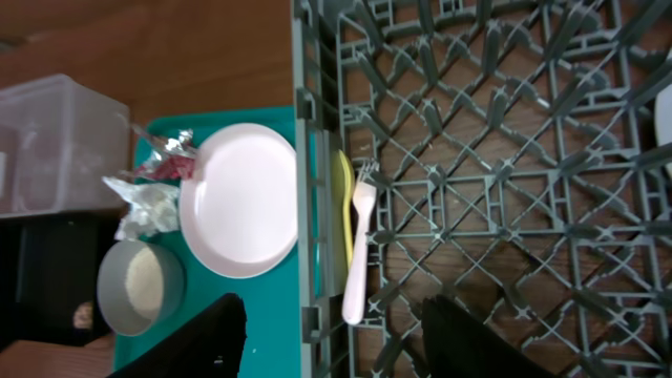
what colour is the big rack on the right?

grey

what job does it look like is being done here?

it looks like dishes and utensils are being cleared off a tray and loaded into a rack.

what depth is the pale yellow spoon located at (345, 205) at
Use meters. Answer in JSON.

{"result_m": 0.343}

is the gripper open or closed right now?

it's open

